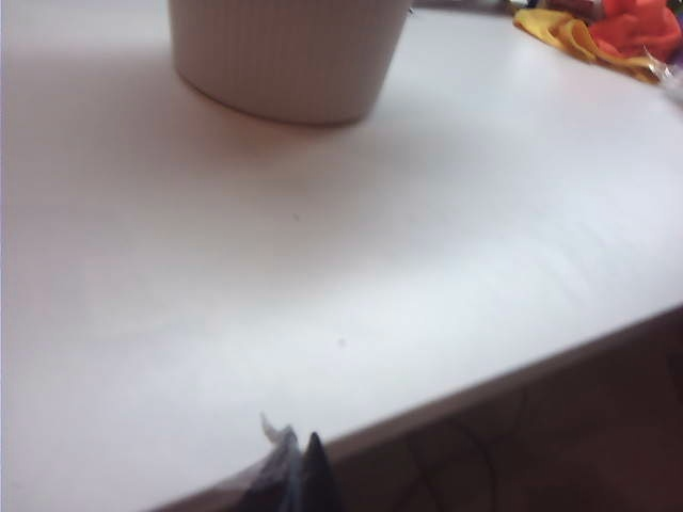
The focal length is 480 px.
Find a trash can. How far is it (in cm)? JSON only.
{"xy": [285, 59], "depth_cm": 35.9}
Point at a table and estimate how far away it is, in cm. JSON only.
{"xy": [319, 277], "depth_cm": 28.2}
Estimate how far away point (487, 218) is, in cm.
37.2
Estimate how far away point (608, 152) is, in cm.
52.4
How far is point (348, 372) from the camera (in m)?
0.239
